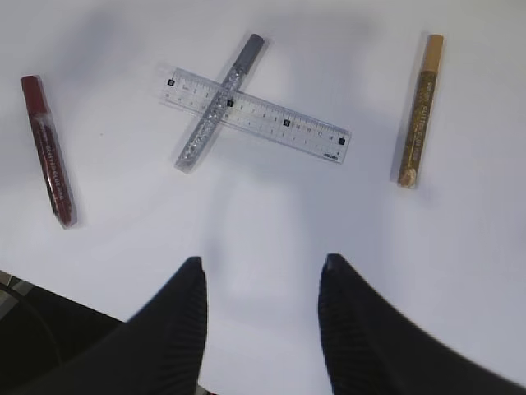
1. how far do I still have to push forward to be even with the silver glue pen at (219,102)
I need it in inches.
Along the gripper's pointing direction, the silver glue pen at (219,102) lies ahead of the fingertips by 9.5 in.
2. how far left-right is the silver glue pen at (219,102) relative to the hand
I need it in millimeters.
The lateral move that lines the hand up with the silver glue pen at (219,102) is 30 mm left.
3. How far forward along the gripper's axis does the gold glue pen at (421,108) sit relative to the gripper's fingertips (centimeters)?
The along-axis distance from the fingertips to the gold glue pen at (421,108) works out to 23.0 cm.
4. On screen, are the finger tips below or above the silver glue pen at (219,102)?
The finger tips appear below the silver glue pen at (219,102) in the image.
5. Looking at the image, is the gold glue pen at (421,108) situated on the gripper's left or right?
The gold glue pen at (421,108) lies to the gripper's right.
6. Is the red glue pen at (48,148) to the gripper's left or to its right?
In the photo, the red glue pen at (48,148) is found to the left of the gripper.
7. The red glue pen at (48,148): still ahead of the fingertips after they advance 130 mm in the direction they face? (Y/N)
Y
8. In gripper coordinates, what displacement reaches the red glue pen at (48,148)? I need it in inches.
The fingertips will meet the red glue pen at (48,148) after a gripper-frame move of 6.7 in left, 1.6 in down and 8.7 in forward.
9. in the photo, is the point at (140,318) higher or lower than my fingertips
In the photo, the point at (140,318) appears lower than the fingertips.
